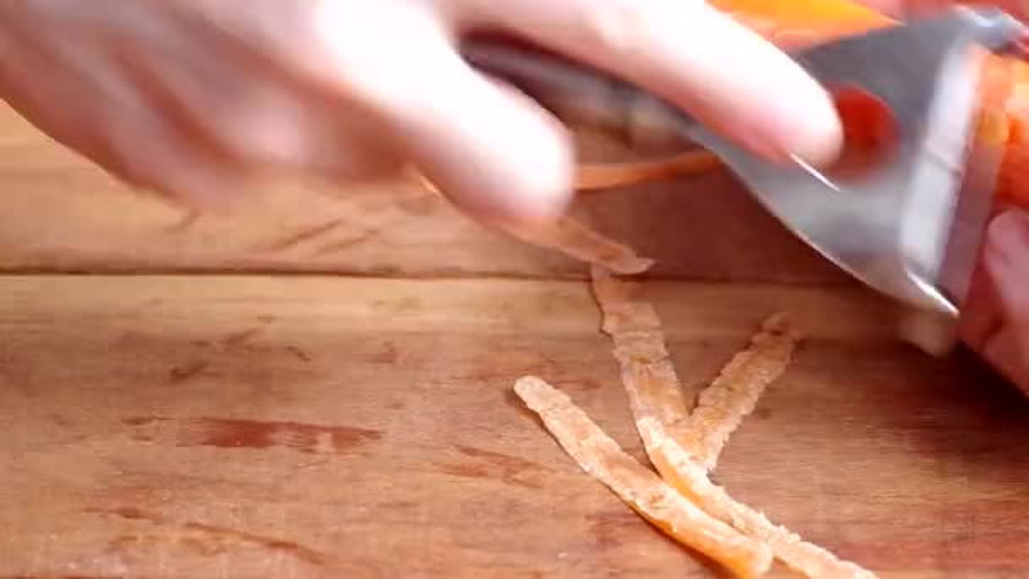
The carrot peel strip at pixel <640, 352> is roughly 0.4 inches across.
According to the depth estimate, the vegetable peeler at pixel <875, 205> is 19.0 inches from the camera.
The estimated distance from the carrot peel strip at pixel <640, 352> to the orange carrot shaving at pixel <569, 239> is 1.4 inches.
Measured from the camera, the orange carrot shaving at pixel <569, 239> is 21.9 inches away.
